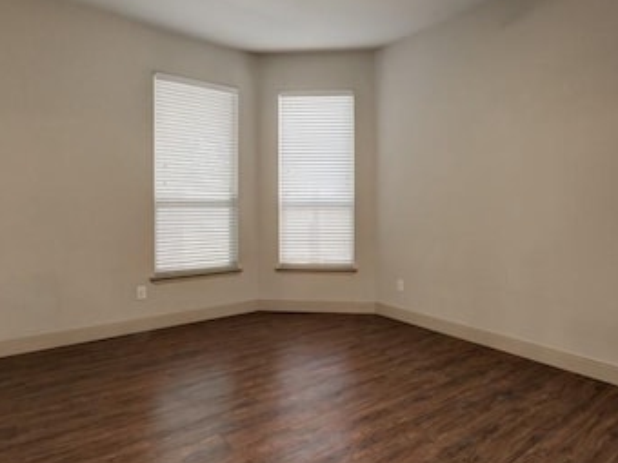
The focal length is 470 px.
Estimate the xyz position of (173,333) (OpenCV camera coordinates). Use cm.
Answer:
(-121, 92, 457)

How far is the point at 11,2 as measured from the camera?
390 cm

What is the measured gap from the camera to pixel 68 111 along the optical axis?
4.20 meters

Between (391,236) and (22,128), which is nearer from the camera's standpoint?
(22,128)

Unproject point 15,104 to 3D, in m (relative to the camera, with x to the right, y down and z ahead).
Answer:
(-2.30, -1.03, 3.98)

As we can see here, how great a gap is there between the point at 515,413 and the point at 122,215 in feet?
11.9

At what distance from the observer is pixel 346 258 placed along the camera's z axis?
516cm

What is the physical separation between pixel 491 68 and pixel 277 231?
2.79m

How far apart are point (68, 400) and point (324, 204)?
2945mm

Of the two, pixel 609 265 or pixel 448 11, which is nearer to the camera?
pixel 609 265

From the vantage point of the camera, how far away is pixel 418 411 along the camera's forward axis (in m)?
2.70

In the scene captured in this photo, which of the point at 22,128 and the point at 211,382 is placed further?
the point at 22,128

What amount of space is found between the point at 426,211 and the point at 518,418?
89.2 inches

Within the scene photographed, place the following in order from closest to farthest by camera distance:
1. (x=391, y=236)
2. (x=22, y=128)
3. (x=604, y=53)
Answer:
(x=604, y=53) < (x=22, y=128) < (x=391, y=236)

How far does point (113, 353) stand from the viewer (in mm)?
4027

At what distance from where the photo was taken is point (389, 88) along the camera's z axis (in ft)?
15.8

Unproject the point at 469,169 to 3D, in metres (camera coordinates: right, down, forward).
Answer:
(1.43, -0.55, 3.97)

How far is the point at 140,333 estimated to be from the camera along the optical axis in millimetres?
4590

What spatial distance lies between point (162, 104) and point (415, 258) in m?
2.90

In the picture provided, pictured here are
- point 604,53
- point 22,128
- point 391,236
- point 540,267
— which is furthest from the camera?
point 391,236

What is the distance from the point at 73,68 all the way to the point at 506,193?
12.5 feet

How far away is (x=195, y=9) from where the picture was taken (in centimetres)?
408

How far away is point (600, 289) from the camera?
3.00m
